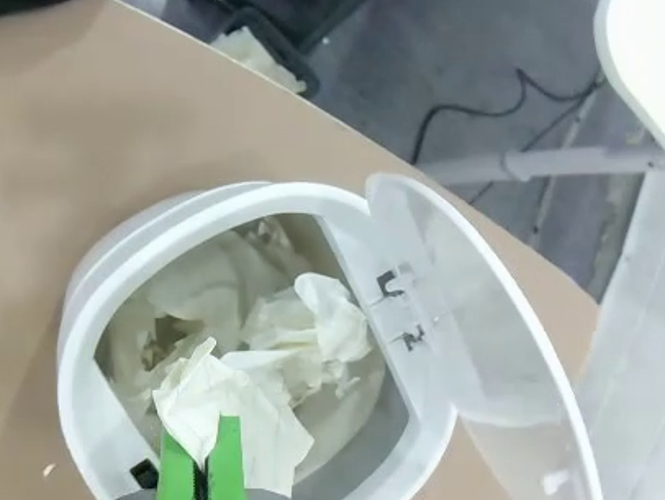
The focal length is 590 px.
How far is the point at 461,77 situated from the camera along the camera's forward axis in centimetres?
143.6

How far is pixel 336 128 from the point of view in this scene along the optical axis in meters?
0.331

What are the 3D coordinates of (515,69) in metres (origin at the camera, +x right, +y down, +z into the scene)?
(0.498, -0.490, 1.515)

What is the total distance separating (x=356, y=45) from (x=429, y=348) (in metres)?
1.206

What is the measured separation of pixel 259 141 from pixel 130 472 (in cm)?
19.2

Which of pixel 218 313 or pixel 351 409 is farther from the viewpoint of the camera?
pixel 351 409

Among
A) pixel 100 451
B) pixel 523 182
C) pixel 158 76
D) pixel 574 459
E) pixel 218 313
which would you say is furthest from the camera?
pixel 523 182

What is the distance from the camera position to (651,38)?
45.2cm

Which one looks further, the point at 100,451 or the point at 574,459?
the point at 100,451

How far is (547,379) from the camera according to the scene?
100 mm

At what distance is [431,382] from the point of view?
8.27 inches

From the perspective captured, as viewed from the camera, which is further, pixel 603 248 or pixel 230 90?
pixel 603 248

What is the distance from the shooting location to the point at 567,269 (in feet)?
5.445

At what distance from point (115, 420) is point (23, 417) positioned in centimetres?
14.1

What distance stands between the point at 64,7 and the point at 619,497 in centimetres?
144.1

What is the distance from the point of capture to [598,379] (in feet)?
4.849

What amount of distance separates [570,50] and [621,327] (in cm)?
80.3

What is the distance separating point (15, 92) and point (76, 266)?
93 millimetres

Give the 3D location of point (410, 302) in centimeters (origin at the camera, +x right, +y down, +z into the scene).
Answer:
(2.7, 1.7, 20.1)

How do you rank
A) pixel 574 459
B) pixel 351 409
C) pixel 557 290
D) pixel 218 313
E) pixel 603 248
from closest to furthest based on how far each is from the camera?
pixel 574 459
pixel 218 313
pixel 351 409
pixel 557 290
pixel 603 248

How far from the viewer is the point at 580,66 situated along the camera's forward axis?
1633 mm

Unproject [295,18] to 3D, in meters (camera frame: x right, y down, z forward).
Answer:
(-0.064, -0.471, 1.151)

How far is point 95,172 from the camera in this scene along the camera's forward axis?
27.7 centimetres
